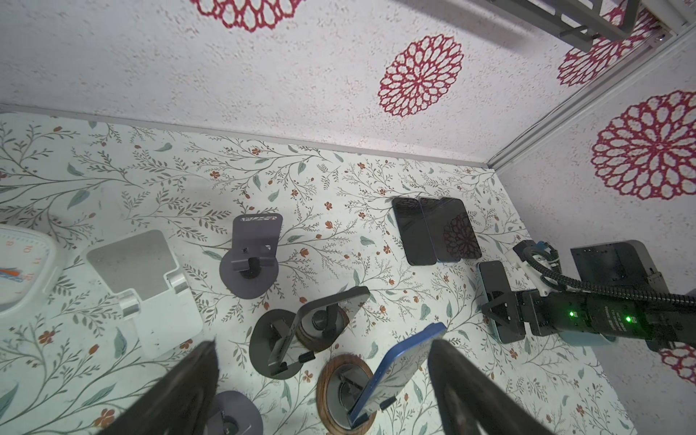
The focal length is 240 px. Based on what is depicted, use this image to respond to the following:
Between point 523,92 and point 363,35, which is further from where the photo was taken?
point 523,92

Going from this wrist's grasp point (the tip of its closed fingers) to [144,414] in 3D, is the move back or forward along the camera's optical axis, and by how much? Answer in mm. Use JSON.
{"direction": "back", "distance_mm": 34}

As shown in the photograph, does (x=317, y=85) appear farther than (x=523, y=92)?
No

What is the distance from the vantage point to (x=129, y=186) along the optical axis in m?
0.361

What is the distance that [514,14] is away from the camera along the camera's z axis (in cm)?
31.9

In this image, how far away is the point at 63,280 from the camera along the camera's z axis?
0.289 meters

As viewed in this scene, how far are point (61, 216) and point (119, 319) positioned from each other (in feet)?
0.505

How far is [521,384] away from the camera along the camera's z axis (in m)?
0.438

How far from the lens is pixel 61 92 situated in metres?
0.374

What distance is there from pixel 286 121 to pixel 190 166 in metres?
0.204

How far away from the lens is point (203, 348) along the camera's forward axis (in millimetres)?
88

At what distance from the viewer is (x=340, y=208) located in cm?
47.3

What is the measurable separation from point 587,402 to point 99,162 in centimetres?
95.0

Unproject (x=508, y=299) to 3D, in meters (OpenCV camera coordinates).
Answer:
(0.317, 0.140, 0.432)

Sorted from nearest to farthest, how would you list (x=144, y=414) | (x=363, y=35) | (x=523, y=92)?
(x=144, y=414) → (x=363, y=35) → (x=523, y=92)

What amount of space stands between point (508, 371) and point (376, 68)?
1.886 feet

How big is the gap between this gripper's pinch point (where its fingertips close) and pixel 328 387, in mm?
284

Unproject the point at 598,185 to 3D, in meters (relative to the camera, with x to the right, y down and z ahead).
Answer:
(0.657, -0.068, 0.596)

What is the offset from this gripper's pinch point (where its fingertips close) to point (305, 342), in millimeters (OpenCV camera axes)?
(-25, 68, 146)

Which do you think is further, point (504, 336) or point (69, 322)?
point (504, 336)

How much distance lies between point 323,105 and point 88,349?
49.1 cm

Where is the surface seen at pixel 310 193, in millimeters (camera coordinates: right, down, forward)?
(-40, -40, 465)

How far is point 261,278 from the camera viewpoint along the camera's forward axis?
366mm

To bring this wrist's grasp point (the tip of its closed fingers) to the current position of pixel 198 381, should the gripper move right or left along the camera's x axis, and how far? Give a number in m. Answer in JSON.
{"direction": "left", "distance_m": 0.043}

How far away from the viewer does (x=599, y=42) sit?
50.3 cm

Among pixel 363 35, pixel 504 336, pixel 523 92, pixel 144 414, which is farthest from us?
pixel 523 92

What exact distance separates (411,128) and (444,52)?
0.580 feet
